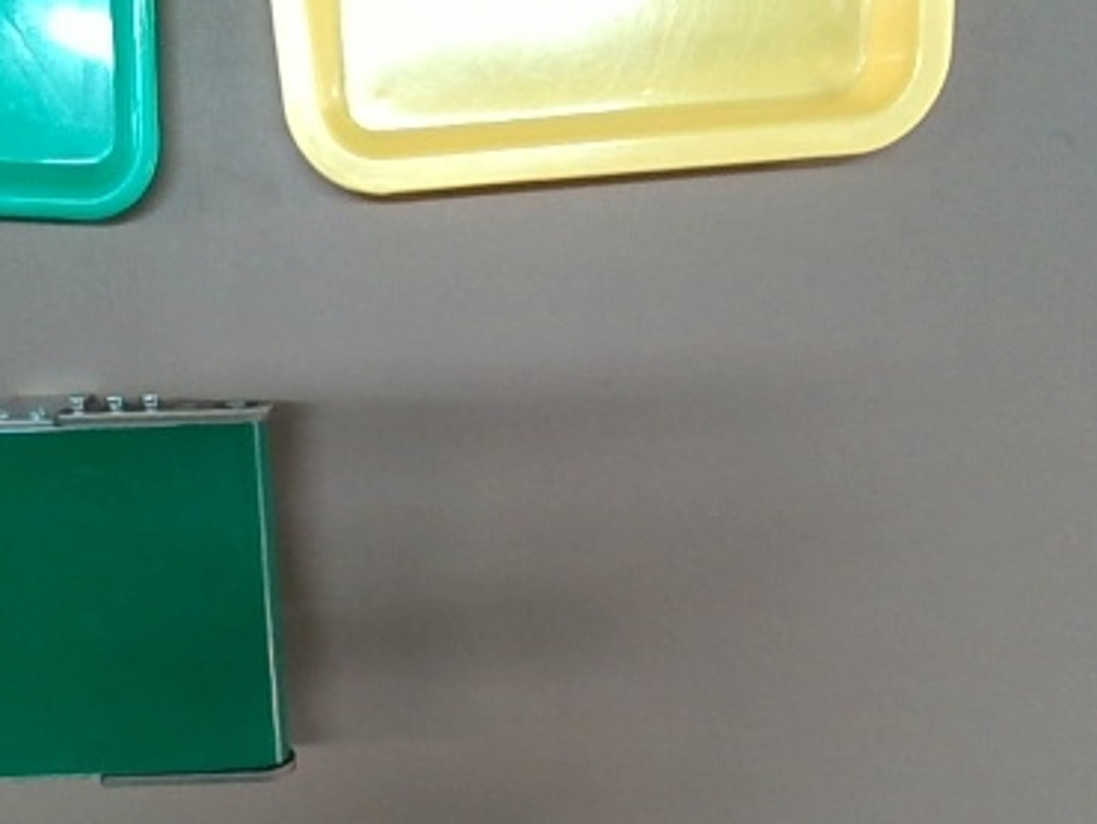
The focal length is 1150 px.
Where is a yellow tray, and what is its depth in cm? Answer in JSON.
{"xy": [496, 16], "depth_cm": 46.3}
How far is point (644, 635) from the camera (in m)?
0.55
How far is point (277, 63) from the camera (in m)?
0.47
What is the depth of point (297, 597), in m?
0.54
